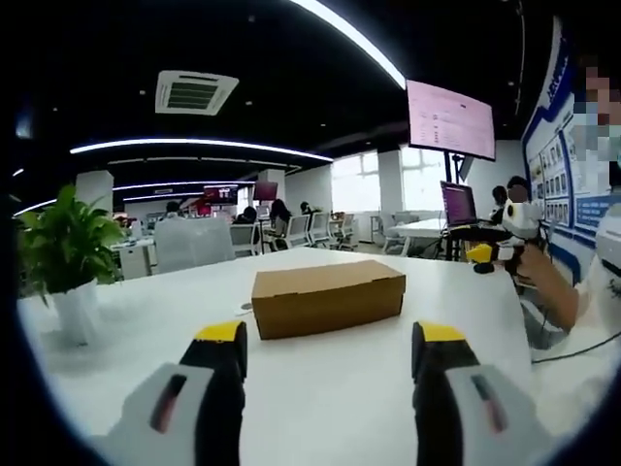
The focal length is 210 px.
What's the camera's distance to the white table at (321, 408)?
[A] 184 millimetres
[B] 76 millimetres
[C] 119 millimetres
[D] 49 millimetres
[A]
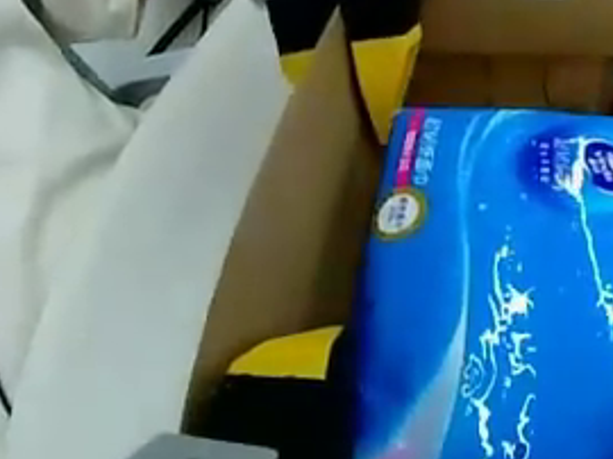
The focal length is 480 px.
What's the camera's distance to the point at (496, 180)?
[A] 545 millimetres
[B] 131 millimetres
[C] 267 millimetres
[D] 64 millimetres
[B]
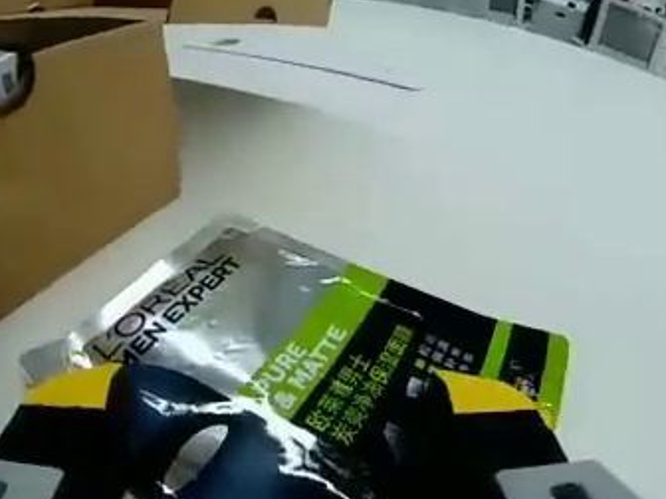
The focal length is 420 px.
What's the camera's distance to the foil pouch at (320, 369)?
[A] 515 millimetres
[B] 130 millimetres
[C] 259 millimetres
[B]
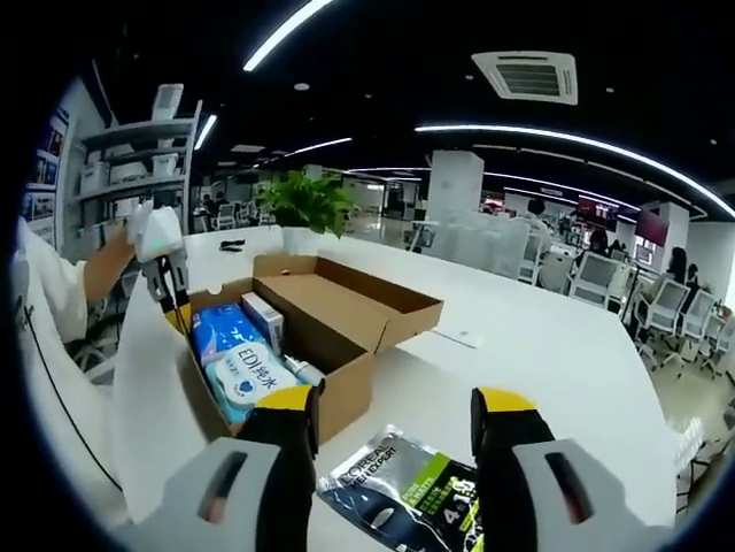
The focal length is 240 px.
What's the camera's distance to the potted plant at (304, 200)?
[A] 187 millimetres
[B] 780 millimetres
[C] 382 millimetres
[B]
